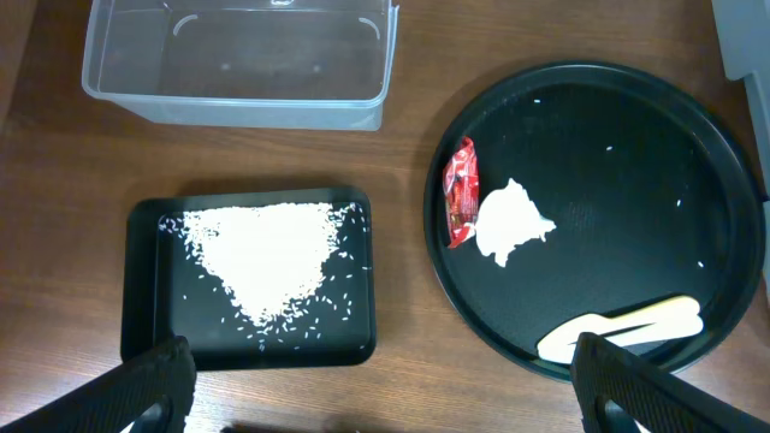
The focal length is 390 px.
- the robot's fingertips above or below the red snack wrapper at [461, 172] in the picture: below
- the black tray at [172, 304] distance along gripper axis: 28.2 centimeters
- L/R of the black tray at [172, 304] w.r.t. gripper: left
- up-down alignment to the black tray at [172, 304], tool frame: 21.3 centimeters down
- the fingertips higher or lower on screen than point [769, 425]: higher
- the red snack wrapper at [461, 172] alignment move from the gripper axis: 8.1 centimeters right, then 7.0 centimeters down
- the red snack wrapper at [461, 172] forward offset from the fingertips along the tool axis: 33.0 centimeters
